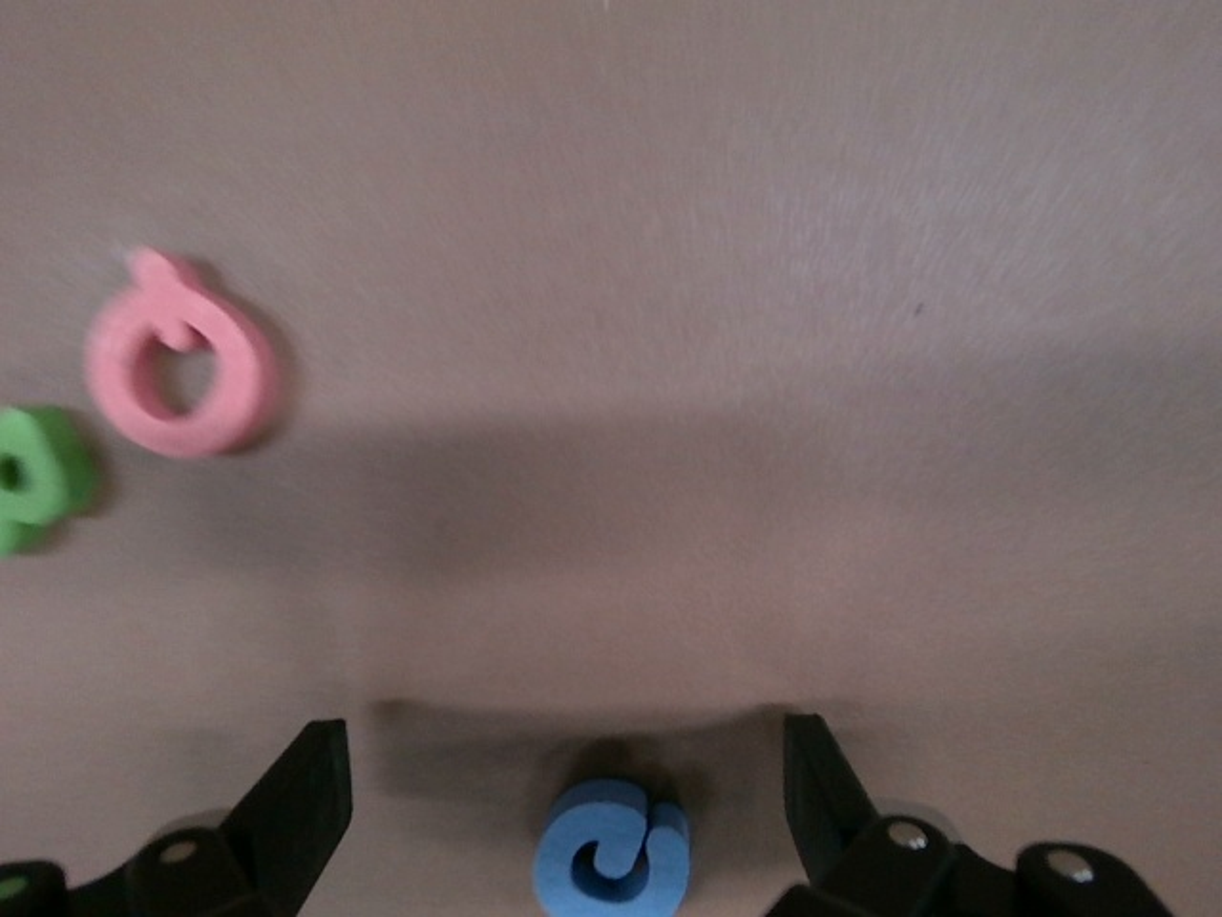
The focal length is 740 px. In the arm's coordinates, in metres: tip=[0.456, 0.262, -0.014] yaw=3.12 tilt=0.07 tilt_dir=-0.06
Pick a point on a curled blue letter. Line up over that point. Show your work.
Curled blue letter: pixel (611, 856)
Spot straight below the gripper: (566, 730)
Error right in the image ≈ 0.011 m
Error up in the image ≈ -0.015 m
Image right, in the arm's axes = (cos(yaw), sin(yaw)) = (cos(3.12), sin(3.12)) = (-1.000, 0.022)
Image up, in the arm's axes = (-sin(yaw), cos(yaw)) = (-0.022, -1.000)
Move = error right * image right + error up * image up = 0.011 * (-1.000, 0.022) + (-0.015) * (-0.022, -1.000) = (-0.011, 0.015) m
Target = tip + move = (0.456, 0.262) + (-0.011, 0.015) = (0.445, 0.277) m
Length of the move = sqrt((-0.011)^2 + 0.015^2) = 0.019 m
Lined up before the move (within 0.02 m)? 0.019 < 0.02, so yes
